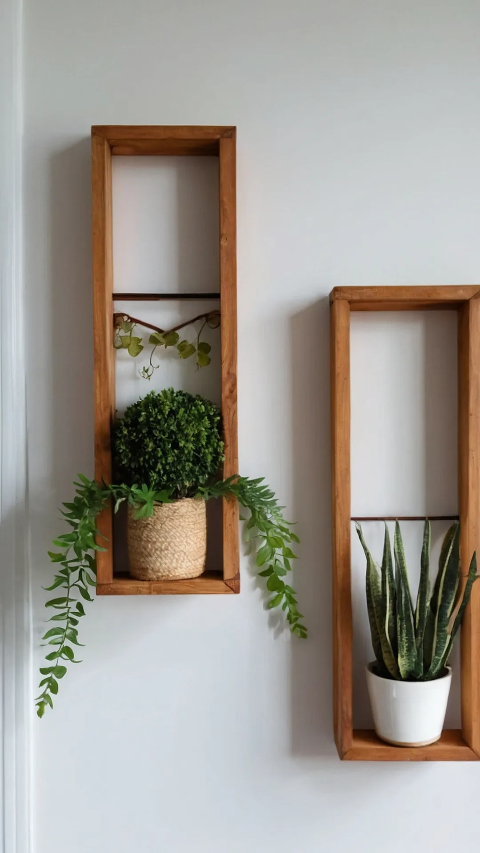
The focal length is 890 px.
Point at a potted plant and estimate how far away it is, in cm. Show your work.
Position in the image: (162, 519)
Edge pixels: (36, 700), (223, 449)
Span in the image = sqrt((223 - 36)^2 + (700 - 449)^2) = 313 px
Real span: about 45.2 cm
Depth = focal length * real span / span in the image = 890 * 45.2 / 313 = 128.5 cm
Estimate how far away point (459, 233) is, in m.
1.403
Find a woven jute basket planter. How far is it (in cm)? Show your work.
Position in the image: (168, 541)
Edge pixels: (130, 574), (205, 509)
Span in the image = sqrt((205 - 130)^2 + (574 - 509)^2) = 99 px
Real span: about 14.3 cm
Depth = focal length * real span / span in the image = 890 * 14.3 / 99 = 128.6 cm
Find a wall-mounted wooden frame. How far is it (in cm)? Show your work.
Position in the image: (105, 330)
Edge pixels: (160, 129), (166, 593)
Span in the image = sqrt((166 - 160)^2 + (593 - 129)^2) = 464 px
Real span: about 69.0 cm
Depth = focal length * real span / span in the image = 890 * 69.0 / 464 = 132.3 cm
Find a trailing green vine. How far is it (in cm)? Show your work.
Position in the image: (142, 505)
Edge pixels: (48, 589), (281, 515)
Span in the image = sqrt((281 - 48)^2 + (589 - 515)^2) = 244 px
Real span: about 36.1 cm
Depth = focal length * real span / span in the image = 890 * 36.1 / 244 = 131.7 cm
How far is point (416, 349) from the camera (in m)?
1.399
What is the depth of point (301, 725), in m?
1.392
